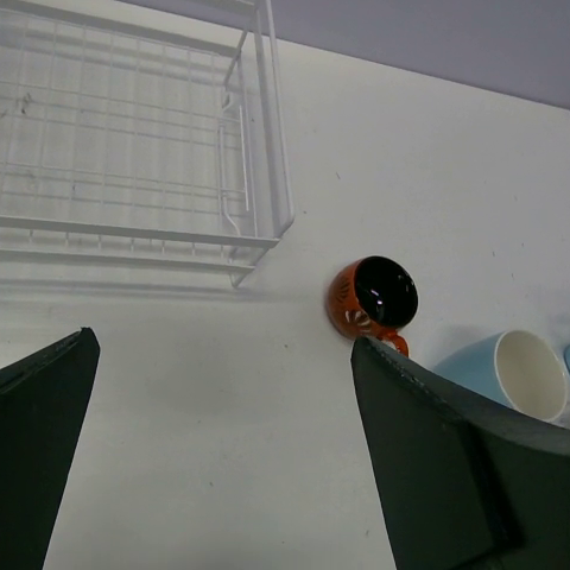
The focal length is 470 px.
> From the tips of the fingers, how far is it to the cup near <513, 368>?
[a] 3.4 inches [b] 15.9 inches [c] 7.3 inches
b
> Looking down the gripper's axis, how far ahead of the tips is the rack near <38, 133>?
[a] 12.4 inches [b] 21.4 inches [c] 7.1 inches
a
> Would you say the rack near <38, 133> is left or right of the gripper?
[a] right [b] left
b
